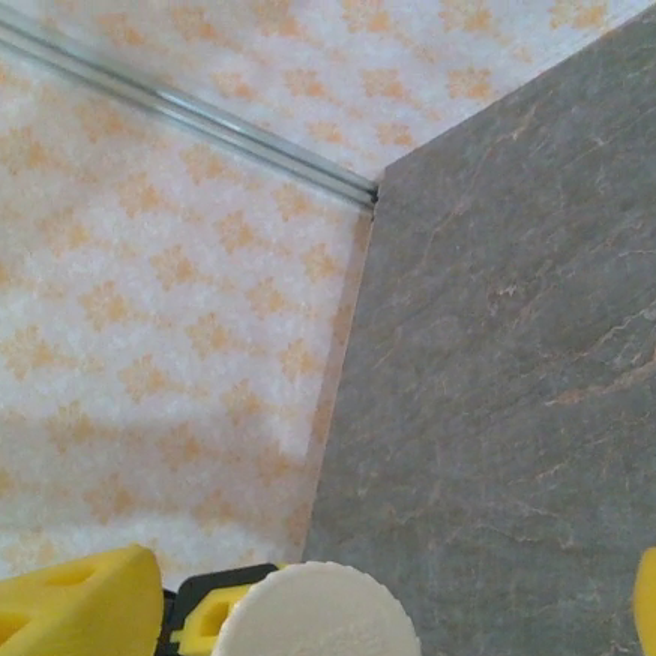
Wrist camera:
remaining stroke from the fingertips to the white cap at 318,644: 0.5 in
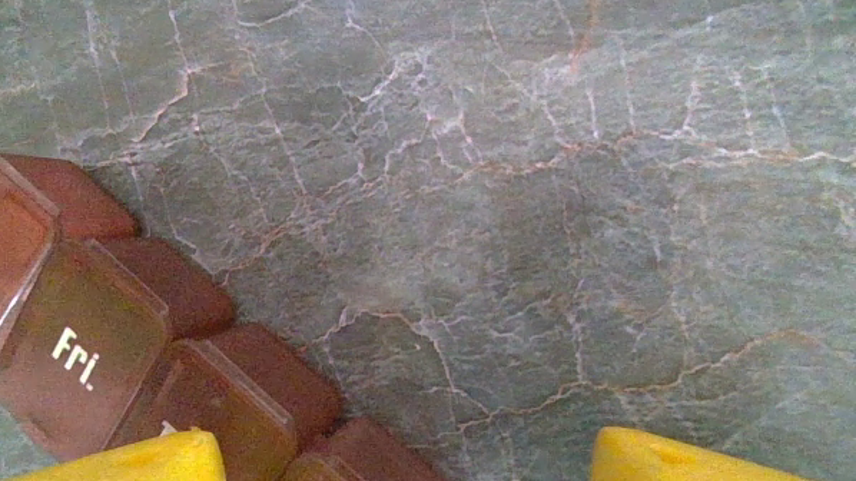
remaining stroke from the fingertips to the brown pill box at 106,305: 0.6 in
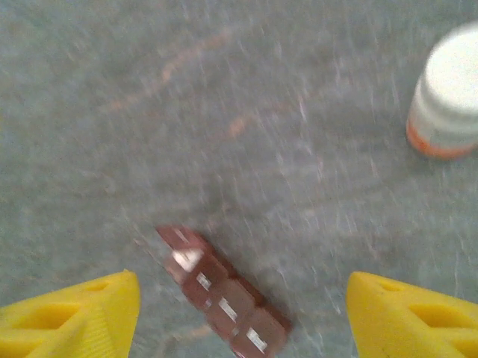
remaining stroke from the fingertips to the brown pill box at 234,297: 3.4 in
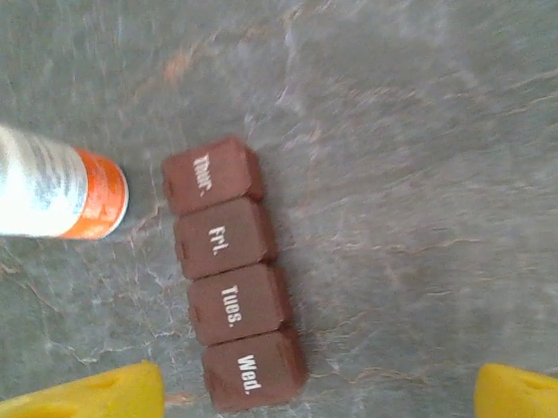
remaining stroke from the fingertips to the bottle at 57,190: 3.3 in
